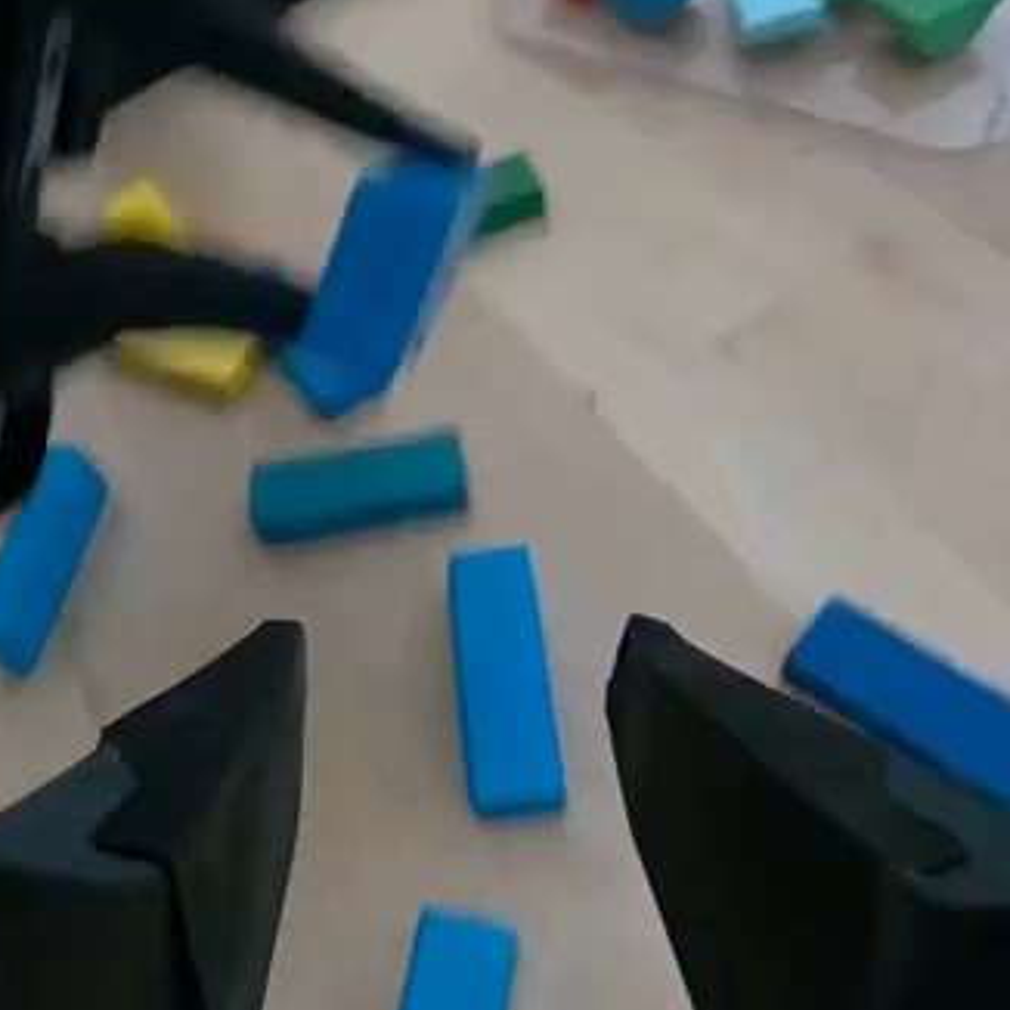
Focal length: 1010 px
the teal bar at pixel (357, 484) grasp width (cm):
2.8
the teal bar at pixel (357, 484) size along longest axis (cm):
7.3
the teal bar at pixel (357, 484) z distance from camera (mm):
328
